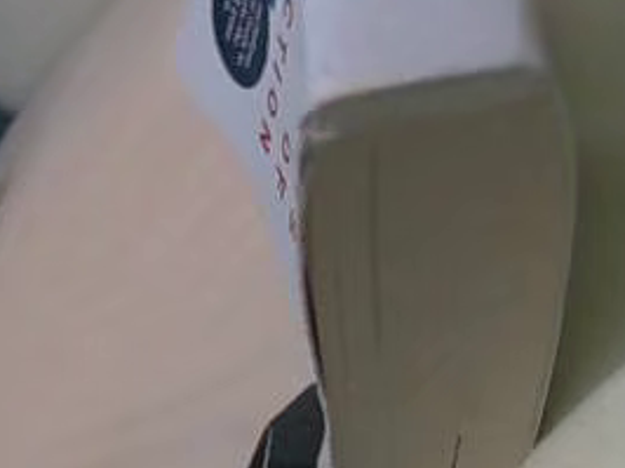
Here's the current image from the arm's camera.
- pixel column 574, row 464 depth from viewpoint: 6.5 cm
- Euclidean pixel column 511, row 208–the book located at column 431, row 208: 0.5 cm
- lens-to-book located at column 431, row 208 distance: 5.5 cm
- pixel column 527, row 309 distance from viewpoint: 5.9 cm
- foreground pick, pixel column 22, row 226 vs pixel column 360, row 139: pixel column 360, row 139
- farther from viewpoint pixel column 238, row 92 vs pixel column 511, row 290: pixel column 238, row 92
